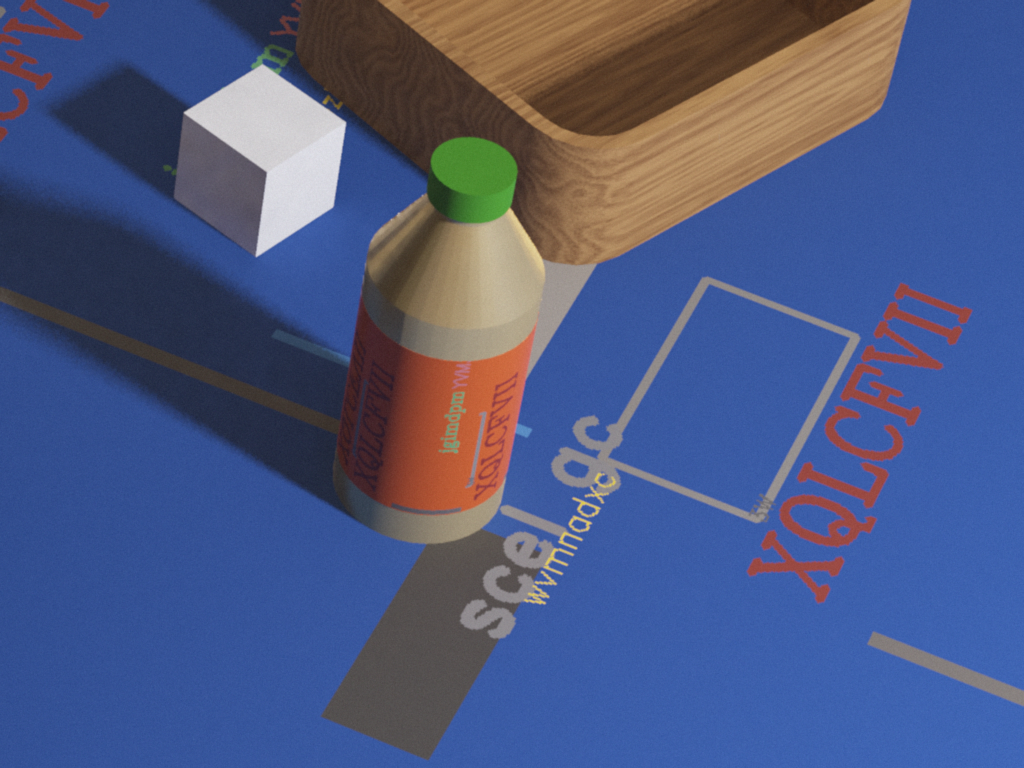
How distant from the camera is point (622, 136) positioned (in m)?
1.700

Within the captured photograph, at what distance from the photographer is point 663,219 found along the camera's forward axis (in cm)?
175.1

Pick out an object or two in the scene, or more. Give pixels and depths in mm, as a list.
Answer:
- bottle (440, 353): 1550 mm

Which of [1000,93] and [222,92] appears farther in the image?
[1000,93]

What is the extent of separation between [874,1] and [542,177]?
0.553 ft

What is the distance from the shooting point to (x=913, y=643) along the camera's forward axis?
5.301 feet

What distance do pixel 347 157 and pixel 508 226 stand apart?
0.230 metres

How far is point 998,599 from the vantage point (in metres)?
1.638

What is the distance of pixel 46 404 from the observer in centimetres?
164.1

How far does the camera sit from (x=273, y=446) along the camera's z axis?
1.642 metres

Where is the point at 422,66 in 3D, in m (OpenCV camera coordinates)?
(-0.035, -0.124, 1.734)

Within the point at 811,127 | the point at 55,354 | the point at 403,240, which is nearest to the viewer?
the point at 403,240

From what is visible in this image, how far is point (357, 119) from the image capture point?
5.837 feet

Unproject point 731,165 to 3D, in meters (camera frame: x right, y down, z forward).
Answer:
(0.087, -0.087, 1.764)

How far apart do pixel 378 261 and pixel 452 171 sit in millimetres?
48

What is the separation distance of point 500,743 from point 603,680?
50mm

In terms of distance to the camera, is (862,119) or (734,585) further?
(862,119)

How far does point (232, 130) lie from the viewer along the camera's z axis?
5.567ft
